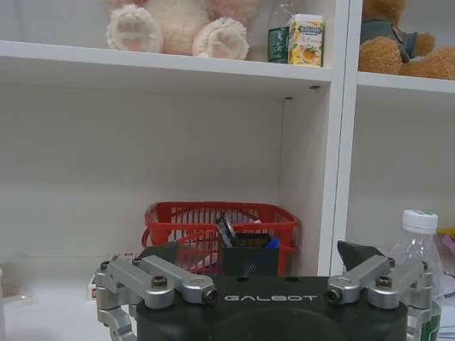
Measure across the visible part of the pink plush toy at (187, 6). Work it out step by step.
Real size: about 24.4 cm
Edges: (99, 0), (255, 12)
Size in pixels = sqrt((255 - 99)^2 + (12 - 0)^2) = 156 px
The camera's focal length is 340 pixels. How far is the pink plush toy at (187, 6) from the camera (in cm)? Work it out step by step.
Distance from the camera = focal length * real size / size in pixels = 340 * 24.4 / 156 = 53.2 cm
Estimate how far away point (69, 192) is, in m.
0.645
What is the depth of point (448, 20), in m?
0.732
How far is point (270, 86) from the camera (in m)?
0.519
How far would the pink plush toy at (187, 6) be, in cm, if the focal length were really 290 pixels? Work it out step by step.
Distance from the camera = focal length * real size / size in pixels = 290 * 24.4 / 156 = 45.4 cm
